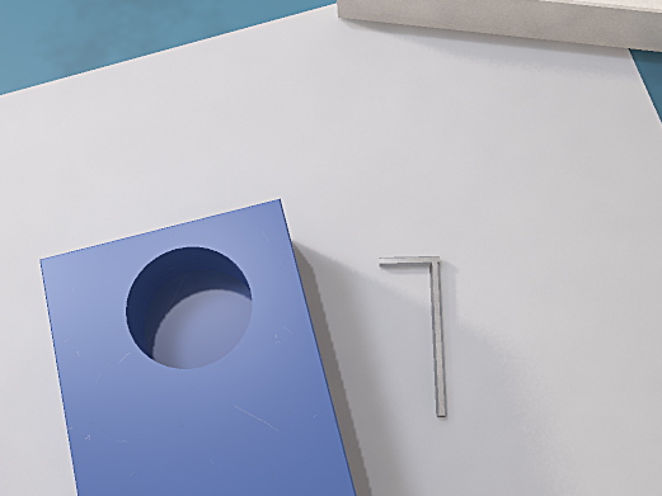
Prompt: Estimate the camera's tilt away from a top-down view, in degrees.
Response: 20 degrees.

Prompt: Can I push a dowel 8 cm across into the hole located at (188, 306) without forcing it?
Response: No.

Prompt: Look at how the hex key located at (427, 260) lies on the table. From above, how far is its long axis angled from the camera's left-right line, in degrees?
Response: 89 degrees.

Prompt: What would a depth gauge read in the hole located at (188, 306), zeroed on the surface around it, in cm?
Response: 2 cm.

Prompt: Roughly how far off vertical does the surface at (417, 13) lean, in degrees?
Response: 0 degrees.

